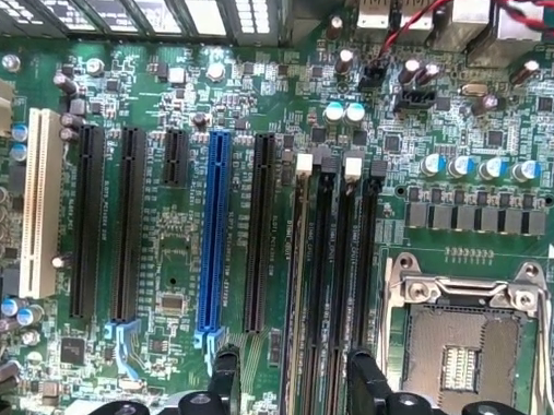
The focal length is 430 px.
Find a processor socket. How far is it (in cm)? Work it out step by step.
Location: (469, 356)
Opposite edges: (405, 356), (514, 367)
Apparent size = √((514 - 405)² + (367 - 356)²) = 110 px
Real size ≈ 4.9 cm
Depth = focal length · real size / apparent size = 430 · 4.9 / 110 = 19.2 cm
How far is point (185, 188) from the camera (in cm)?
20.2
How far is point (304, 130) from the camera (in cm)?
19.9
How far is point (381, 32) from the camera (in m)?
0.184
